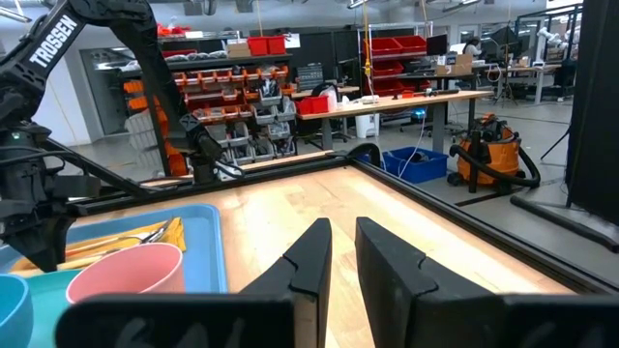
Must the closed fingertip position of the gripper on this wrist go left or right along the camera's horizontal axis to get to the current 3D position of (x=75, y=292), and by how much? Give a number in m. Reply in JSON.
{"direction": "left", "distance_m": 0.185}

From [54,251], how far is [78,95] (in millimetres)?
4530

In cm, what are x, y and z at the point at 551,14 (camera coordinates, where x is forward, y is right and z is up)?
(427.2, 332.2, 220.4)

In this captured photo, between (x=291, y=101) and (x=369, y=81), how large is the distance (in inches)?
58.12

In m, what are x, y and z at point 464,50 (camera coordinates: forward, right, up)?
(3.383, 1.677, 1.351)

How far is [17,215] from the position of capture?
39.8 cm

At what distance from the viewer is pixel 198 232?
524 mm

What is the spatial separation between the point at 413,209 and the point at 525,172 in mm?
2404

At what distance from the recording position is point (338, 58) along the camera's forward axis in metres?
3.56

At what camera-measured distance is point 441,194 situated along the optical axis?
2.32 metres

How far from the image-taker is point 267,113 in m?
2.11

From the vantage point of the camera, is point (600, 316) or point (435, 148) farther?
point (435, 148)

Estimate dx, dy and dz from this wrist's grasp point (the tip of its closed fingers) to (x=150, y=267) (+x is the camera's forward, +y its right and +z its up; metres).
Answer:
(0.168, -0.153, -0.063)

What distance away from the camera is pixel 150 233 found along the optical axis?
52.4 centimetres

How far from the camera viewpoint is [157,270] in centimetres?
27.7

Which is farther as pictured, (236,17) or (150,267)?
(236,17)

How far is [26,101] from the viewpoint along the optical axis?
17.31 inches

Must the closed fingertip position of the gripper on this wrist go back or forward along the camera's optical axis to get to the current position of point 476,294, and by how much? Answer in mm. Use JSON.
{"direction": "back", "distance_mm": 52}

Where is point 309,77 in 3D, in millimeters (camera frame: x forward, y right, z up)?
(3482, -15, 1080)

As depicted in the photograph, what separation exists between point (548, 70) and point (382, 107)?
10.940 ft

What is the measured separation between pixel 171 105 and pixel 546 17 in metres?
5.53

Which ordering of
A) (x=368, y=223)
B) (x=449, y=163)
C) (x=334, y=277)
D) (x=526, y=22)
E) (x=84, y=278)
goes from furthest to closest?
(x=526, y=22)
(x=449, y=163)
(x=334, y=277)
(x=84, y=278)
(x=368, y=223)

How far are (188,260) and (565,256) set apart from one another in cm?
181.5

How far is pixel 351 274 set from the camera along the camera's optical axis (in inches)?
15.79

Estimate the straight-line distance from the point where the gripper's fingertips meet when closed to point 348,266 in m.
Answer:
0.33

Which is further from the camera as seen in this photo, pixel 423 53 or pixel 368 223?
pixel 423 53

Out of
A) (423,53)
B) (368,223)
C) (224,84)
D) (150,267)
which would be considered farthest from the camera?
(423,53)
